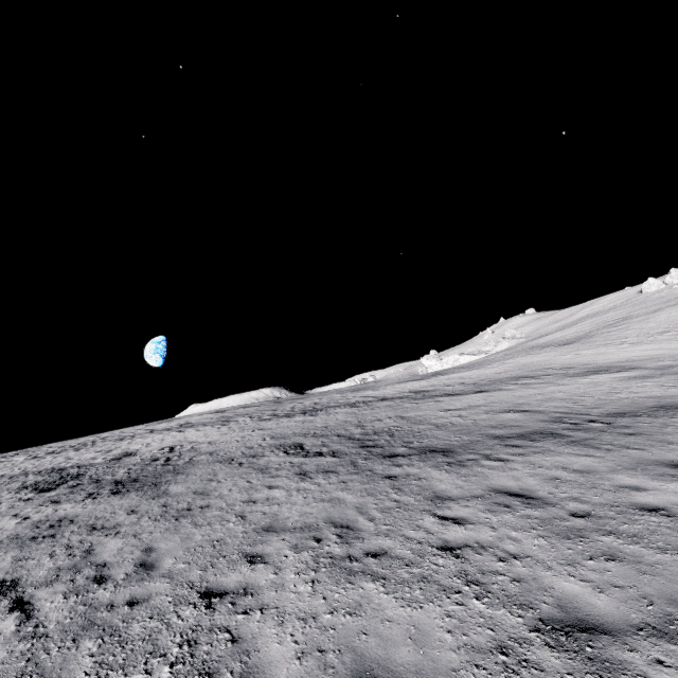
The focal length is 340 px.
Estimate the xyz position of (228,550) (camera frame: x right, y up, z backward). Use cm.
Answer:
(-230, -439, -704)

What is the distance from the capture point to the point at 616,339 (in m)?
36.9

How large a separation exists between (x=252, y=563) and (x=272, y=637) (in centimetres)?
203

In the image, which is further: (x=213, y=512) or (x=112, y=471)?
(x=112, y=471)

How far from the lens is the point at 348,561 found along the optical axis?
6059 mm

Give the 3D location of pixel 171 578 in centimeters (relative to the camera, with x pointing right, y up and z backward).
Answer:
(-310, -442, -625)

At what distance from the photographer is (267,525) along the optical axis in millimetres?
7961

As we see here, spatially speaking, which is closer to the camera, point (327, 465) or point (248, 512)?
point (248, 512)

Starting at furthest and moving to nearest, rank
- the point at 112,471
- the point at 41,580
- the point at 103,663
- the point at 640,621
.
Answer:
1. the point at 112,471
2. the point at 41,580
3. the point at 103,663
4. the point at 640,621

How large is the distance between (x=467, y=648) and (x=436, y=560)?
1.78 metres

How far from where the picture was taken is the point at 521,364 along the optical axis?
1420 inches

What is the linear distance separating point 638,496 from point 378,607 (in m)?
6.22

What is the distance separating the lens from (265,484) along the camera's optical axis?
1104 centimetres

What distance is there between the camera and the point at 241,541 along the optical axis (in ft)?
24.1

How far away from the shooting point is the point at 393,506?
8102mm

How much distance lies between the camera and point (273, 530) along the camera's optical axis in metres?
7.70

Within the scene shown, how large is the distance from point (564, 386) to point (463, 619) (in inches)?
841

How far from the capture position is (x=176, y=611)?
532 centimetres

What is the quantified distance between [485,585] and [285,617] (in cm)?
299

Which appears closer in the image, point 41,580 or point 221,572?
point 221,572

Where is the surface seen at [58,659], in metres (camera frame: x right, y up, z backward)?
(-3.84, -4.39, -4.64)

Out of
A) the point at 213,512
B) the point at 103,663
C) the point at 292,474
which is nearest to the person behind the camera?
the point at 103,663

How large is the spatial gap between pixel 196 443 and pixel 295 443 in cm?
897
